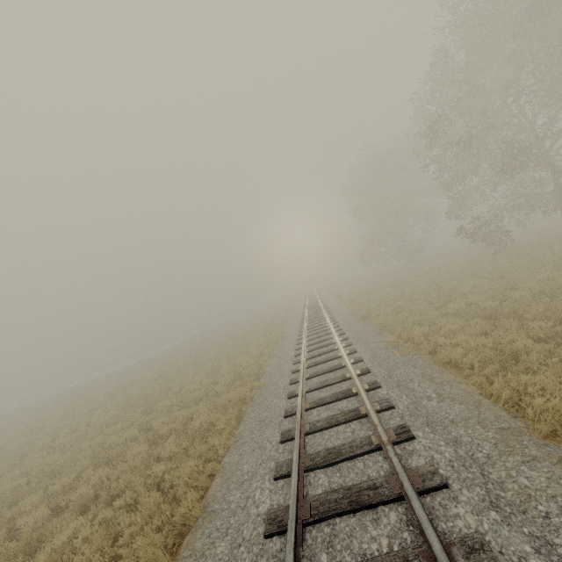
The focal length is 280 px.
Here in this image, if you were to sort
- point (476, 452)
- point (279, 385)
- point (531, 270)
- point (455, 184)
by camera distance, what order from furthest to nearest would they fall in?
point (455, 184) > point (531, 270) > point (279, 385) > point (476, 452)

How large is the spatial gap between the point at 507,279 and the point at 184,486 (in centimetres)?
1582

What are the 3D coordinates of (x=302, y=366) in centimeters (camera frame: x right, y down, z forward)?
(75, 300, 984)

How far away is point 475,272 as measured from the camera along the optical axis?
58.8ft

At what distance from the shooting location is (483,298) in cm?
1188

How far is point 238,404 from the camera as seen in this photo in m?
10.1

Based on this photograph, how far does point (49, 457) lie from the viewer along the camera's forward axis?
37.0ft

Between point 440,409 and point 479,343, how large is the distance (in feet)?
11.7

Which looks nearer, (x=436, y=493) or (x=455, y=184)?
(x=436, y=493)

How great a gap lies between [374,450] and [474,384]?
3445mm

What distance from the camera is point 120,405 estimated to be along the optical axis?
52.6 ft

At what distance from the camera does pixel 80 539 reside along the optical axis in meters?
5.63

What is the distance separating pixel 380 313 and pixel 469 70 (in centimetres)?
1575

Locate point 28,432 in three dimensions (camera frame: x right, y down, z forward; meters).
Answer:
(-16.72, 10.03, 18.61)

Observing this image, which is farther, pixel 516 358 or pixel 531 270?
pixel 531 270

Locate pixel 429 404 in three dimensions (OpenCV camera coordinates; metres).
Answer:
(3.01, 2.49, 5.68)

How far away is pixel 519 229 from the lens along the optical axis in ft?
112

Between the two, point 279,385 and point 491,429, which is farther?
point 279,385

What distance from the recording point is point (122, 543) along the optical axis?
5.20 m

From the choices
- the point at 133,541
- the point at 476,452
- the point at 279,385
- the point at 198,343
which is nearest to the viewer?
the point at 476,452

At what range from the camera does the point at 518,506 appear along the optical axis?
318cm
